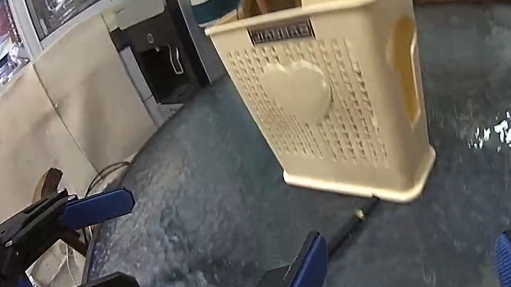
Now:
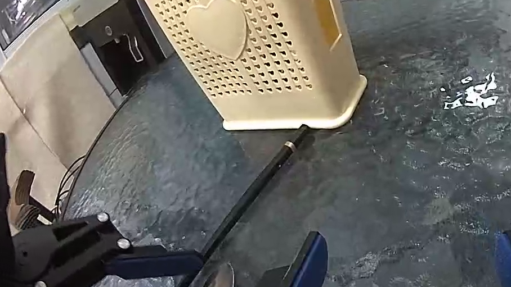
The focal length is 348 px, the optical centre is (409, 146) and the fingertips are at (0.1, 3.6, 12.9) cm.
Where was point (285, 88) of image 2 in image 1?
[360, 159]
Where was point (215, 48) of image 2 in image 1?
[290, 109]
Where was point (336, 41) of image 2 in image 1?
[416, 118]
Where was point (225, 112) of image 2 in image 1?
[288, 165]
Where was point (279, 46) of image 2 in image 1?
[362, 121]
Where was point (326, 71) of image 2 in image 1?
[404, 147]
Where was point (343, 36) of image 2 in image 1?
[421, 112]
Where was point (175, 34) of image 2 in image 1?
[246, 87]
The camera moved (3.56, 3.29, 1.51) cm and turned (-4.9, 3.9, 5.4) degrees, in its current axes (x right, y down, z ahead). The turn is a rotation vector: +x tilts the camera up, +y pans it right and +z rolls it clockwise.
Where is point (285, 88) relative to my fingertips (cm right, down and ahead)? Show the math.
In image 1: (360, 159)
Lens distortion: too large to triangulate
Estimated depth: about 23.7 cm
Right of the camera: about -8.9 cm
Down from the camera: about -4.2 cm
From the fingertips = (right, down, depth) - fingertips = (-8.9, -4.2, 23.7) - (0.1, 3.6, 12.9) = (-9.0, -7.8, 10.8) cm
Is that point where the fingertips would close? no
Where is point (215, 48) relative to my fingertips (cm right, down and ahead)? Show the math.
In image 1: (290, 109)
Lens distortion: too large to triangulate
Estimated depth: about 21.5 cm
Right of the camera: about -13.9 cm
Down from the camera: about -7.1 cm
From the fingertips = (right, down, depth) - fingertips = (-13.9, -7.1, 21.5) - (0.1, 3.6, 12.9) = (-14.0, -10.7, 8.6) cm
Is that point where the fingertips would close? no
